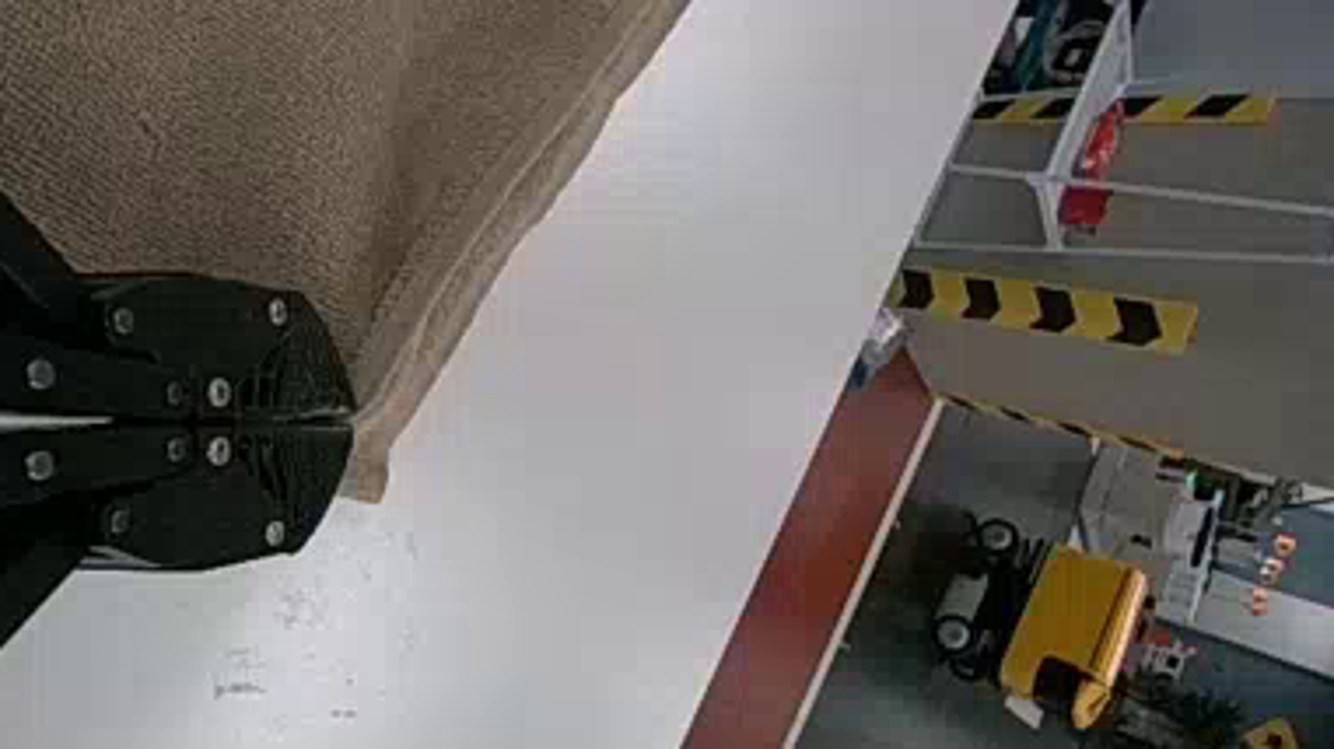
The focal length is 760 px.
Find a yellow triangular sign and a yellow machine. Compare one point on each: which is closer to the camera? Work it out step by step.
Yellow triangular sign: pixel (1272, 736), depth ~ 297.3 cm
Yellow machine: pixel (1076, 624), depth ~ 338.2 cm
Comparison: 297.3 < 338.2
Answer: yellow triangular sign
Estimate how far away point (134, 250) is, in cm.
19.5
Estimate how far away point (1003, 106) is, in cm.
231.2
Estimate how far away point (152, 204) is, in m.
0.20
